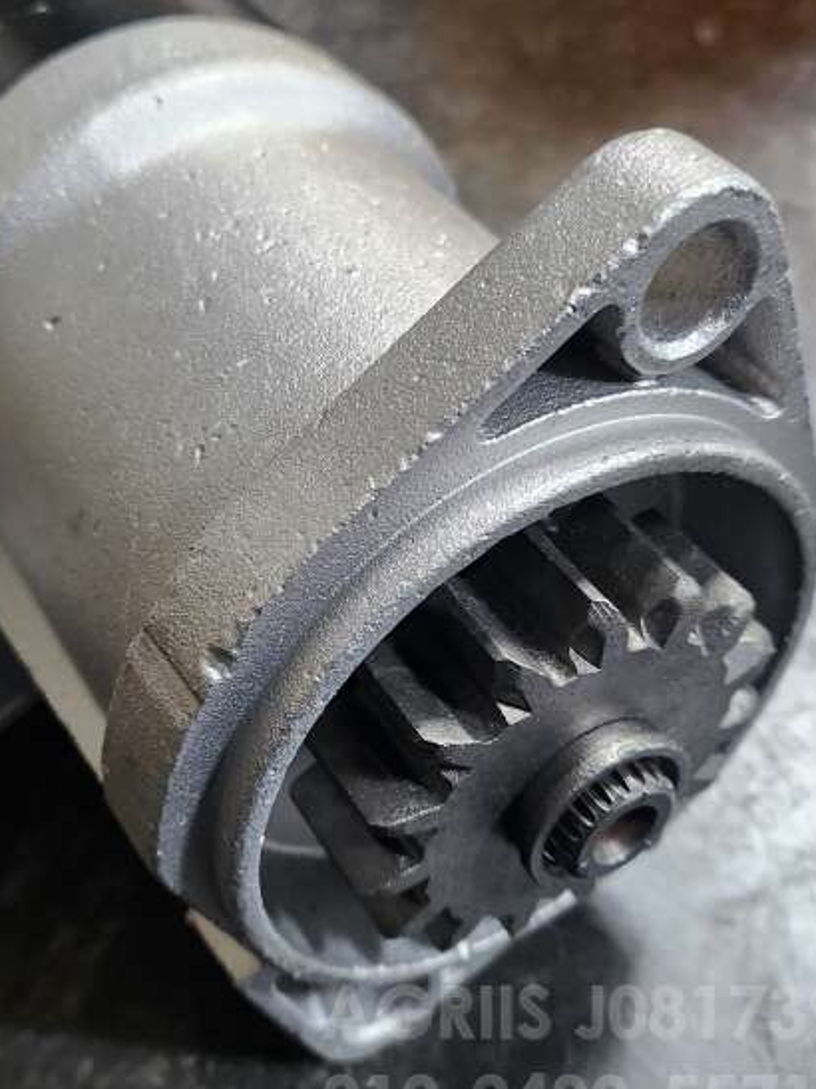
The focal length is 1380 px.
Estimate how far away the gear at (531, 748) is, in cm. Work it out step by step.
Edge pixels: (340, 875), (740, 582)
Real size ≈ 5.0 cm
Size in the image = √((740 − 340)² + (875 − 582)²) = 496 px
Distance = focal length × real size / size in the image = 1380 × 5.0 / 496 = 13.9 cm
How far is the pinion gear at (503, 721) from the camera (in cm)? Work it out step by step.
Edge pixels: (343, 878), (740, 582)
Real size ≈ 5.0 cm
Size in the image = √((740 − 343)² + (878 − 582)²) = 495 px
Distance = focal length × real size / size in the image = 1380 × 5.0 / 495 = 13.9 cm
